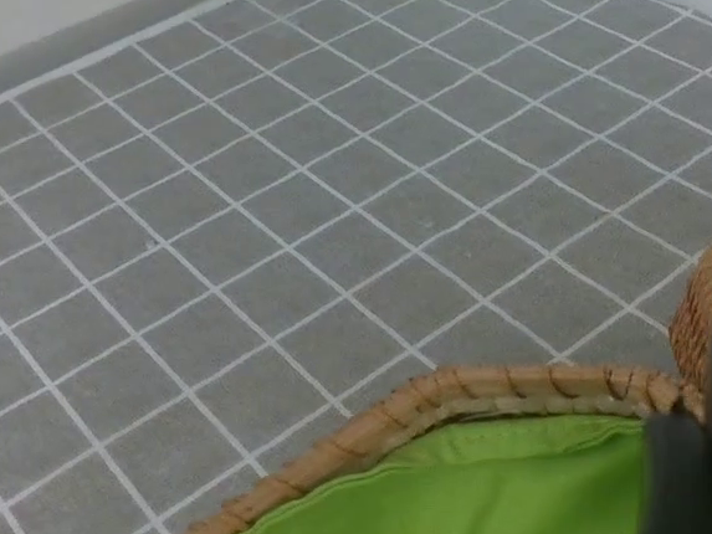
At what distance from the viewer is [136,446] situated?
0.47 m

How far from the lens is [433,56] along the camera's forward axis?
672mm

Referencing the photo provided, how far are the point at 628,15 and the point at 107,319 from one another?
0.35 metres

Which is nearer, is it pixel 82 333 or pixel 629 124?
pixel 82 333

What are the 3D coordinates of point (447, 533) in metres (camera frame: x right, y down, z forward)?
(0.023, 0.068, 0.288)

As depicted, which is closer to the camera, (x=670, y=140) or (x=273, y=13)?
(x=670, y=140)

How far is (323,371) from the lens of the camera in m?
0.48

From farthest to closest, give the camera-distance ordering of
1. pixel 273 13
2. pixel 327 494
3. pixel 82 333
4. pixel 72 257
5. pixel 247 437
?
pixel 273 13 > pixel 72 257 > pixel 82 333 > pixel 247 437 > pixel 327 494

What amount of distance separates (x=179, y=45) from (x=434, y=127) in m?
0.21

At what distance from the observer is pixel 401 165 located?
591 millimetres

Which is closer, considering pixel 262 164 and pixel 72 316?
pixel 72 316

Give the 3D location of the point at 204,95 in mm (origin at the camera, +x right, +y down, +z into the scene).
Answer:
(-90, -103, 685)

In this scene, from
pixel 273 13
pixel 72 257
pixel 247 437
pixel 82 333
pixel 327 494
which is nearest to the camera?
pixel 327 494

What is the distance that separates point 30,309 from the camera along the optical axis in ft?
1.81

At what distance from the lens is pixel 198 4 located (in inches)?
30.82

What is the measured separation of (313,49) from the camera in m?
0.71

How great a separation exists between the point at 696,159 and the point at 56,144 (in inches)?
14.19

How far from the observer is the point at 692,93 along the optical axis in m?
0.59

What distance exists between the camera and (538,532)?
0.29 meters

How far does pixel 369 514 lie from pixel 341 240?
28.1 centimetres

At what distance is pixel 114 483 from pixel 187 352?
0.07 m

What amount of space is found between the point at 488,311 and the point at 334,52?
0.27 meters

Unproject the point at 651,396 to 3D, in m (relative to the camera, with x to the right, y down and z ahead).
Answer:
(0.071, 0.031, 0.267)
